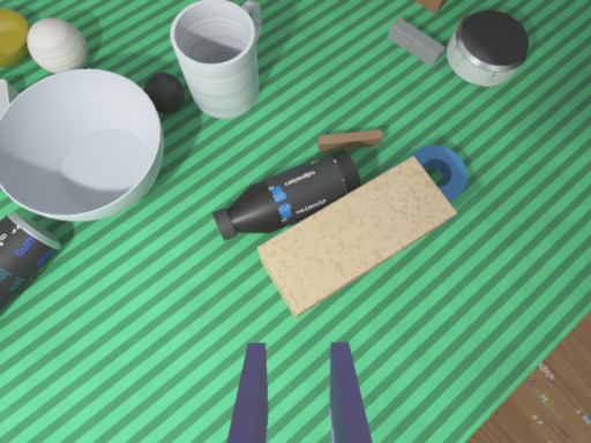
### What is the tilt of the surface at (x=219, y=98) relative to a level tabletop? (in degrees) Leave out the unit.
89

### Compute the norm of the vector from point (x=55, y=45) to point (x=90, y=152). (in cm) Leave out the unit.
11.3

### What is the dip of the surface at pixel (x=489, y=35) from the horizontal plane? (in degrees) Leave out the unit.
0

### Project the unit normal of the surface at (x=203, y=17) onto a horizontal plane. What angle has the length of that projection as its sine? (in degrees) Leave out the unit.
90

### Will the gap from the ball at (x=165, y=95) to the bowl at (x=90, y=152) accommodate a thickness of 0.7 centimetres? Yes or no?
yes

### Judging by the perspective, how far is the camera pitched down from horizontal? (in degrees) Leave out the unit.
73

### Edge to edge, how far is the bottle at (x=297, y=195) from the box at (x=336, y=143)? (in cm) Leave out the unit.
1.4

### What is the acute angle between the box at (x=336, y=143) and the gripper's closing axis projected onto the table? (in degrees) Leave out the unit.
7

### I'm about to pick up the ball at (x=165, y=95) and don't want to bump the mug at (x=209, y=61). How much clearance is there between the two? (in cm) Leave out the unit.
0.5

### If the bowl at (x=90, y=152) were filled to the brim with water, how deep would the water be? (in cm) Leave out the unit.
6.4

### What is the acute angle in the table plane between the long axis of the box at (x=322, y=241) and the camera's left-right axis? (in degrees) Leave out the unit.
32

